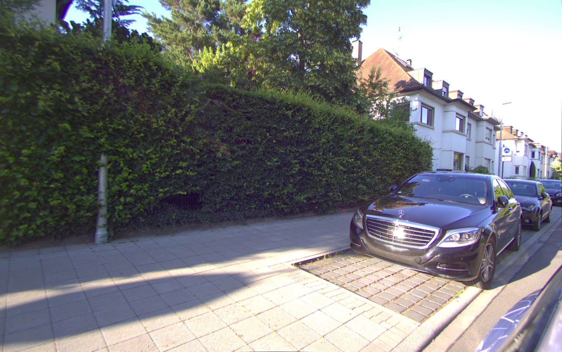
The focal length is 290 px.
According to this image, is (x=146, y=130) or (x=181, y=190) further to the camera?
(x=181, y=190)

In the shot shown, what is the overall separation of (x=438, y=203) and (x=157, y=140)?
4.73 m

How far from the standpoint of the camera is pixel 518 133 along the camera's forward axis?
4130 centimetres

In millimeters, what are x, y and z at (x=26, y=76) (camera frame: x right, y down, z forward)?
(-3326, -1228, 3859)

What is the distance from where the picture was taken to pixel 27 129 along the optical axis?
400cm

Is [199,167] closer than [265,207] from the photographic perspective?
Yes

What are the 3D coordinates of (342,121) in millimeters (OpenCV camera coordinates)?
(1880, -1409, 8418)

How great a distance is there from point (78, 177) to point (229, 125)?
2.86 meters

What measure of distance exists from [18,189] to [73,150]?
84 centimetres

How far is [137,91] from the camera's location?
4806mm

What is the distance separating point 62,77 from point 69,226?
2131mm

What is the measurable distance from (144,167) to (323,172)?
4.70 metres

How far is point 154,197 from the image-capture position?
205 inches

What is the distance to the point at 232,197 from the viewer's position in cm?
649

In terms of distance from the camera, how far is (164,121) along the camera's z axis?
5.19 meters

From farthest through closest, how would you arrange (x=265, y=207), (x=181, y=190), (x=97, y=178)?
(x=265, y=207) > (x=181, y=190) > (x=97, y=178)

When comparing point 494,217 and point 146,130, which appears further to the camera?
point 146,130

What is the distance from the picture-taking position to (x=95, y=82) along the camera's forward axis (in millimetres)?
4403

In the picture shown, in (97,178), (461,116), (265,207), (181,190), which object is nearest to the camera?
(97,178)

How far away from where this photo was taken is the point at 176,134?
5.42 meters

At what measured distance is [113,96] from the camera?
4.64 metres

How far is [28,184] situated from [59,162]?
18.1 inches

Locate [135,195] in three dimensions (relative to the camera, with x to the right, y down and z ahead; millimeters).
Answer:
(-2425, 375, 4992)
